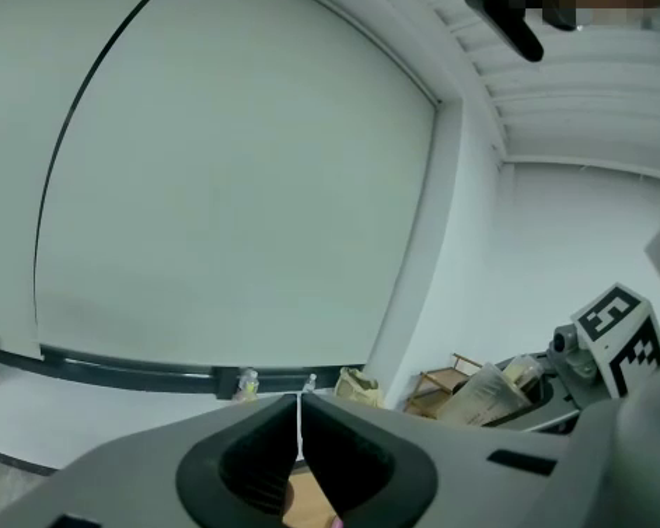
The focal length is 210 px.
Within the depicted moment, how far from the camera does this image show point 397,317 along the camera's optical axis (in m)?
1.300

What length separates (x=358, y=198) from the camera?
106.3 cm

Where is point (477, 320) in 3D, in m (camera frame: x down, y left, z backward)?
(0.483, -1.401, -1.789)

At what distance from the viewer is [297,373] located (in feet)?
4.040

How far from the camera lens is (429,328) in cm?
131.3

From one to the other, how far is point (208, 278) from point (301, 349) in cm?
57.1

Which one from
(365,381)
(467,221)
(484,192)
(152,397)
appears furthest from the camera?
(484,192)

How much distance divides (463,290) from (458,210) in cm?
62.7

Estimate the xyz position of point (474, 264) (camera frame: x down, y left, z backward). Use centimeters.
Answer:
(-2.7, -118.6, -161.8)

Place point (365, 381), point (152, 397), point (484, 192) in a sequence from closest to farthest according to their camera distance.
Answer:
point (152, 397) < point (365, 381) < point (484, 192)

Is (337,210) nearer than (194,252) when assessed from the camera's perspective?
No

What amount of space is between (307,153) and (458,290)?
1.395 meters

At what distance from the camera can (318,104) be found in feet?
2.839

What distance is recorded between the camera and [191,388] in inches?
30.37

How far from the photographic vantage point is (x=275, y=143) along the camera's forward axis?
0.778 meters

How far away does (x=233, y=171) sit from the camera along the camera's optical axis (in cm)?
70.0

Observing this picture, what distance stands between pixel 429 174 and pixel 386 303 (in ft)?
3.054

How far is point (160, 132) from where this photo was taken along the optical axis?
53.0cm

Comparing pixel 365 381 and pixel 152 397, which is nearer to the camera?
pixel 152 397

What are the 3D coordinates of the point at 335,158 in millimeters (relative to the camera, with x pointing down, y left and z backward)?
(-487, -34, -954)

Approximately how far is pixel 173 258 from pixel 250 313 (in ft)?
1.195

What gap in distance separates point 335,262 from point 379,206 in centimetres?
41.0

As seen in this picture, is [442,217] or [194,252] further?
[442,217]
